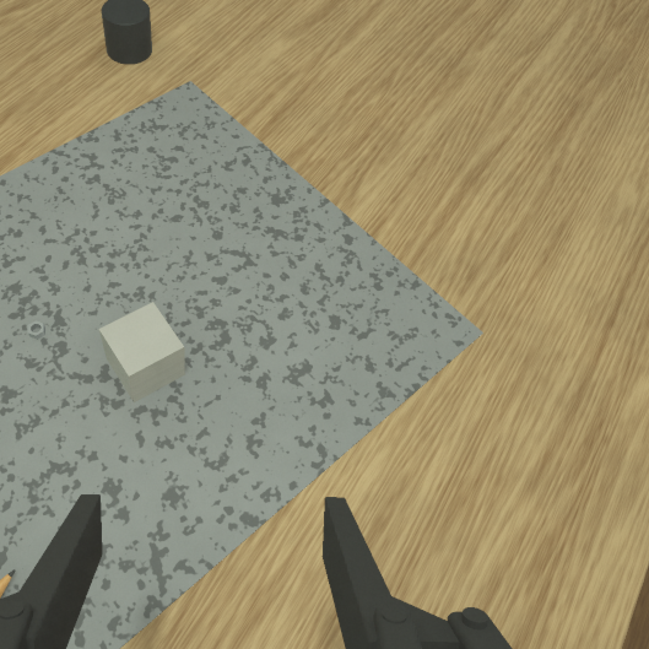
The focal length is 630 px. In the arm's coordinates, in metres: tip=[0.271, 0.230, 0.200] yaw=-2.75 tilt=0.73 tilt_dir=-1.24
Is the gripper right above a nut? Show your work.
Nut: pixel (39, 333)
Where the gripper would land if lowered straight down: (203, 608)
Error right in the picture: about -0.106 m
Error up in the picture: about 0.154 m
Picture right, in the arm's axes = (cos(yaw), sin(yaw)) = (cos(-2.75), sin(-2.75)) = (-0.924, -0.382)
Picture up, in the arm's axes = (-sin(yaw), cos(yaw)) = (0.382, -0.924)
Move = error right * picture right + error up * picture up = -0.106 * (-0.924, -0.382) + 0.154 * (0.382, -0.924) = (0.157, -0.102) m
Goal = tip + move = (0.271, 0.230) + (0.157, -0.102) = (0.428, 0.128) m
Length of the move = sqrt(0.157^2 + (-0.102)^2) = 0.187 m
Lined up (within 0.02 m)? 0.187 >= 0.02, so no
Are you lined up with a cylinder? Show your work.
Cylinder: pixel (126, 31)
Where the gripper would land if lowered straight down: (203, 608)
Error right in the picture: about -0.076 m
Error up in the picture: about 0.420 m
Picture right, in the arm's axes = (cos(yaw), sin(yaw)) = (cos(-2.75), sin(-2.75)) = (-0.924, -0.382)
Picture up, in the arm's axes = (-sin(yaw), cos(yaw)) = (0.382, -0.924)
Move = error right * picture right + error up * picture up = -0.076 * (-0.924, -0.382) + 0.420 * (0.382, -0.924) = (0.231, -0.359) m
Goal = tip + move = (0.271, 0.230) + (0.231, -0.359) = (0.502, -0.129) m
Length of the move = sqrt(0.231^2 + (-0.359)^2) = 0.427 m
Lined up (within 0.02 m)? 0.427 >= 0.02, so no
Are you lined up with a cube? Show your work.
Cube: pixel (144, 351)
Where the gripper would land if lowered straight down: (203, 608)
Error right in the picture: about -0.038 m
Error up in the picture: about 0.127 m
Picture right, in the arm's axes = (cos(yaw), sin(yaw)) = (cos(-2.75), sin(-2.75)) = (-0.924, -0.382)
Picture up, in the arm's axes = (-sin(yaw), cos(yaw)) = (0.382, -0.924)
Move = error right * picture right + error up * picture up = -0.038 * (-0.924, -0.382) + 0.127 * (0.382, -0.924) = (0.084, -0.103) m
Goal = tip + move = (0.271, 0.230) + (0.084, -0.103) = (0.355, 0.127) m
Length of the move = sqrt(0.084^2 + (-0.103)^2) = 0.133 m
Lined up (within 0.02 m)? 0.133 >= 0.02, so no
